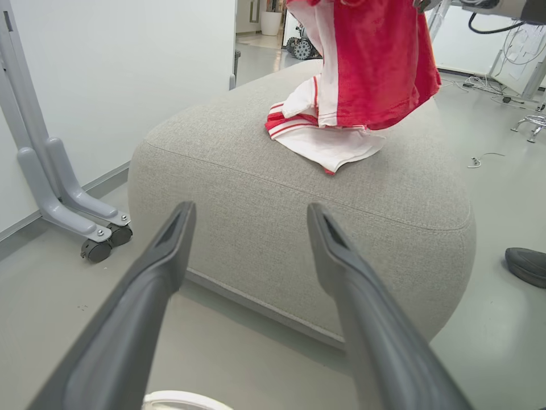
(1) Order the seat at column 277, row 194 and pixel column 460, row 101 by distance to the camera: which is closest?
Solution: Of pixel column 460, row 101 and the seat at column 277, row 194, the one nearer the lens is the seat at column 277, row 194.
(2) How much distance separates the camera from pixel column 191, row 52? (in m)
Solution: Pixel column 191, row 52 lies at roughly 0.984 meters from the camera.
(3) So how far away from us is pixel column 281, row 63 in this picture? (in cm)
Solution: The depth of pixel column 281, row 63 is 317.6 centimeters.
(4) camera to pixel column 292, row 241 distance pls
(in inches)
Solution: From the viewpoint of this photo, pixel column 292, row 241 is 15.0 inches away.
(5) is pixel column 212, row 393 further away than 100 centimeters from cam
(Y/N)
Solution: N.
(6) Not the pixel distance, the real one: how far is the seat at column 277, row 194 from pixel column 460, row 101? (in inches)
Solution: The estimated distance from pixel column 460, row 101 to the seat at column 277, row 194 is 104.8 inches.
